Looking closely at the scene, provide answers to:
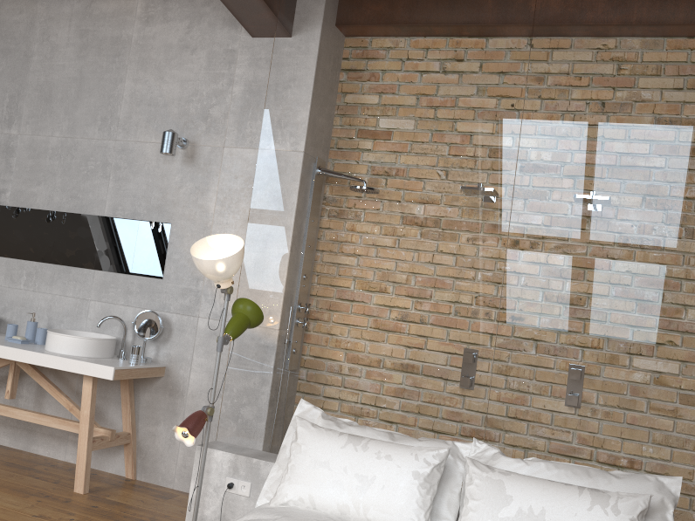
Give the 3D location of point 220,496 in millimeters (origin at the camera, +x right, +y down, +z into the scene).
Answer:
(-642, 1188, 3919)

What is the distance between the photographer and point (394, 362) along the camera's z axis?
154 inches

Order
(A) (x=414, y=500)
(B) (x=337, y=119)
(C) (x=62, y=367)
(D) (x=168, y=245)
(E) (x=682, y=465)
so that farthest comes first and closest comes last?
(D) (x=168, y=245)
(C) (x=62, y=367)
(B) (x=337, y=119)
(E) (x=682, y=465)
(A) (x=414, y=500)

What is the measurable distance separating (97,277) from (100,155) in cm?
86

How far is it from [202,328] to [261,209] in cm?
114

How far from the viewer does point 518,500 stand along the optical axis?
3109mm

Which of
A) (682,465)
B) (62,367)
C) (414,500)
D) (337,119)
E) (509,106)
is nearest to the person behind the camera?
(414,500)

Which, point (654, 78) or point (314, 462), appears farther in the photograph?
point (654, 78)

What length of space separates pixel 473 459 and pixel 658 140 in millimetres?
1676

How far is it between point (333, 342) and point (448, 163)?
1.09 meters

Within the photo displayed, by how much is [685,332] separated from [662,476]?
64cm

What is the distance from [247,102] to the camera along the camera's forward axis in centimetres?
504

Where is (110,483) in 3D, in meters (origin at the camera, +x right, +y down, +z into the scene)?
(-1.49, 1.40, 4.85)

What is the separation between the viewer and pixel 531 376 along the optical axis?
12.1 ft

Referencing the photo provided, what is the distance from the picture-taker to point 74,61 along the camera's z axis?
218 inches

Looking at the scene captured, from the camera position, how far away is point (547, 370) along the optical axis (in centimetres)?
366

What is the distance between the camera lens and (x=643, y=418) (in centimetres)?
351

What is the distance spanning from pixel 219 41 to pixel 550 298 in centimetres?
286

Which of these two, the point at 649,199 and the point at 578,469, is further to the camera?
the point at 649,199

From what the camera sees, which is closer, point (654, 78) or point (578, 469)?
point (578, 469)

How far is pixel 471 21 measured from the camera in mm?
3939

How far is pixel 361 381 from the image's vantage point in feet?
13.0

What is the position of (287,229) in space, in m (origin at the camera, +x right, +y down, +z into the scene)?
(-0.32, -0.17, 4.16)
